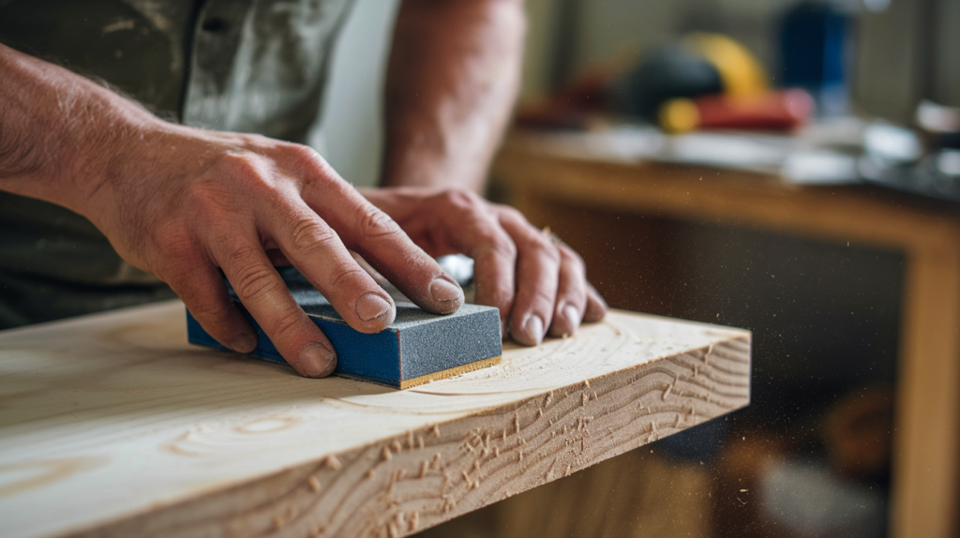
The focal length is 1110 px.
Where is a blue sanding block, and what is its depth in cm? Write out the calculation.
Pixel: (391, 345)
Opposite edges: (189, 322), (501, 348)
Apparent size = sqrt((501 - 189)^2 + (348 - 322)^2) = 313 px
Physical size ≈ 11.5 cm
Depth = focal length * physical size / apparent size = 1110 * 11.5 / 313 = 40.8 cm
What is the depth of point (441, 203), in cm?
50.9
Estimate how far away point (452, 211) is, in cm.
50.4
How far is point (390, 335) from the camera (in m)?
0.395
